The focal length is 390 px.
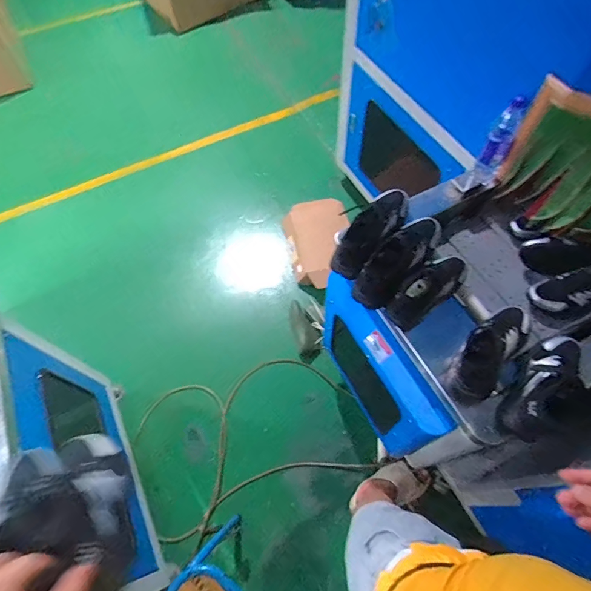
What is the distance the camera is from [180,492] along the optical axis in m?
1.396

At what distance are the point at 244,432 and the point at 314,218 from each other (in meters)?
1.025

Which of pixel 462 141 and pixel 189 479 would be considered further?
pixel 189 479

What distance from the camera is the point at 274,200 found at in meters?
2.104

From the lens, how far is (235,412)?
58.50 inches

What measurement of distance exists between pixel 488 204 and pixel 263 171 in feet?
4.227

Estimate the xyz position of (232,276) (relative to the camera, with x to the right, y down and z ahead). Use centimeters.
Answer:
(-32.2, -9.8, 199.4)

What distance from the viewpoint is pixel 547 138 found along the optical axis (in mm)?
909

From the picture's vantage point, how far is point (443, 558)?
536mm

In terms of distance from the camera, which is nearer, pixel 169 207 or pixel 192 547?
pixel 192 547

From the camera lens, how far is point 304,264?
1810mm

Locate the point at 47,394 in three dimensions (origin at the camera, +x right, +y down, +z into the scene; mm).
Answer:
(-668, 267, 1046)

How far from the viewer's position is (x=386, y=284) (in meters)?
0.859

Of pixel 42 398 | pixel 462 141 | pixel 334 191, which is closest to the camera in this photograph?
pixel 42 398

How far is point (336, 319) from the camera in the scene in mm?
1151

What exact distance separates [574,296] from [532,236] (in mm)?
192

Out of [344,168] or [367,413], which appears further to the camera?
[344,168]

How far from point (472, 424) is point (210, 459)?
100.8cm

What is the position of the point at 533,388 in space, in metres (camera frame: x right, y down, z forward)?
(0.453, 0.177, 0.739)

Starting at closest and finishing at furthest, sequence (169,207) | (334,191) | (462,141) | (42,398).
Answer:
(42,398), (462,141), (169,207), (334,191)

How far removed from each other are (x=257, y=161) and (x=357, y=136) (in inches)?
23.05

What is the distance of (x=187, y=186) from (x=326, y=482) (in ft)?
4.817

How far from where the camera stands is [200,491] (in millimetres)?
1409
